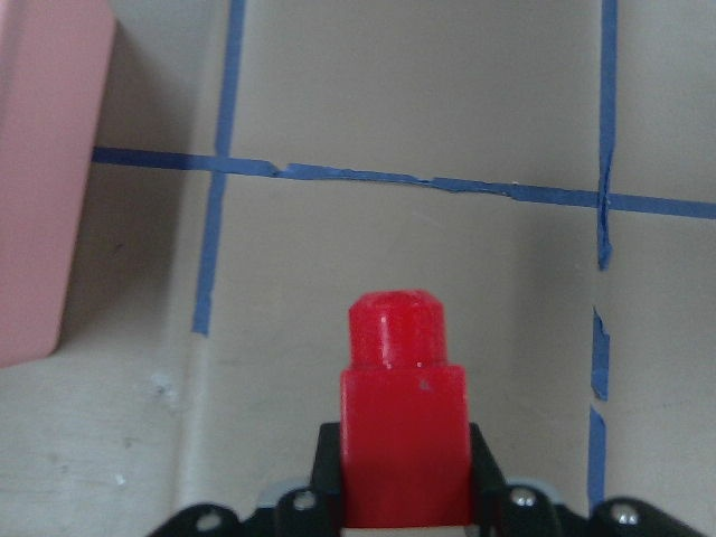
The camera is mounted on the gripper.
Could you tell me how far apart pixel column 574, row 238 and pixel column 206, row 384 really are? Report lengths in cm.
24.3 centimetres
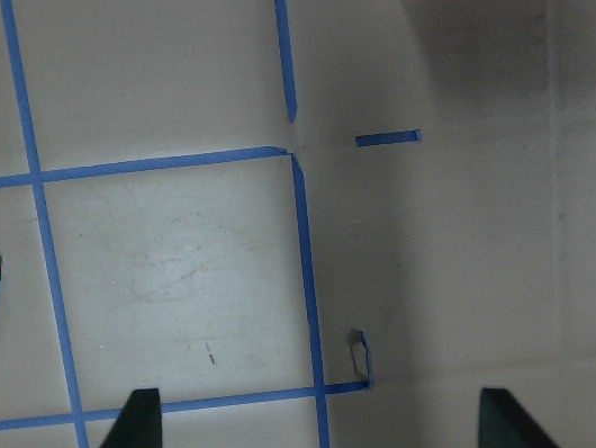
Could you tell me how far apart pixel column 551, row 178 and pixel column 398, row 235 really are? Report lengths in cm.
15.3 centimetres
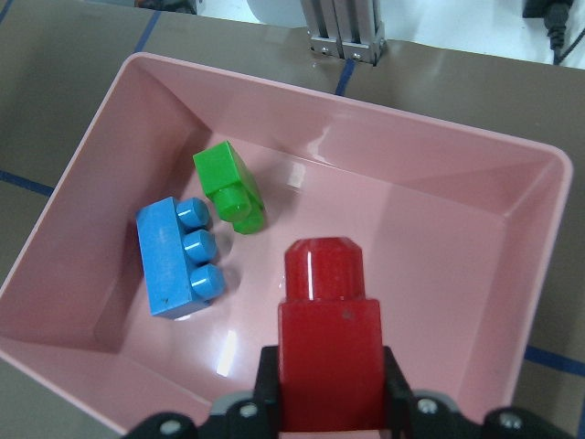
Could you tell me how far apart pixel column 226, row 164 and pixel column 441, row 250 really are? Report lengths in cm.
18.0 centimetres
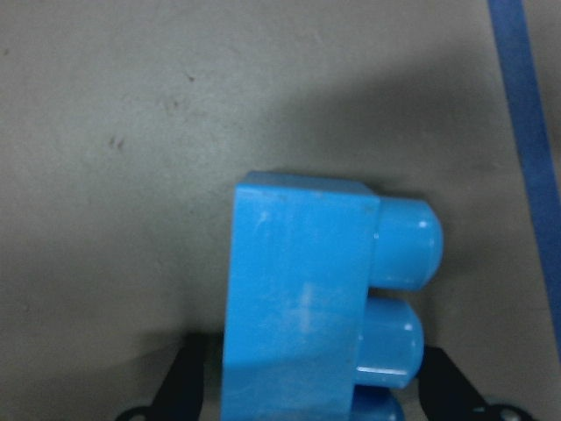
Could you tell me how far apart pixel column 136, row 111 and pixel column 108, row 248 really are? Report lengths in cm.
4.8 centimetres
